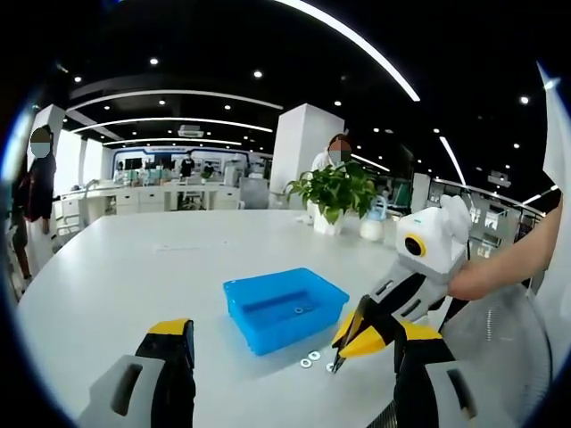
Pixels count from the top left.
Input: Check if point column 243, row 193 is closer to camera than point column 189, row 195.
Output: Yes.
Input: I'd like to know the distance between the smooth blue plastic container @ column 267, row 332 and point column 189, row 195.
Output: 455.8 cm.
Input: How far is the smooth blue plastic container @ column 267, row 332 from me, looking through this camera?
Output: 19.6 cm.
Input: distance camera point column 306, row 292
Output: 36.2 cm.
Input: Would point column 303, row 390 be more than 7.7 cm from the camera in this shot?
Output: Yes.
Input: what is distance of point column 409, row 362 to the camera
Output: 5.7 cm.
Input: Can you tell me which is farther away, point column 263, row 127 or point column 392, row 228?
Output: Point column 263, row 127.
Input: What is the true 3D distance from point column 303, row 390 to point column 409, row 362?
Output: 16.9 cm.
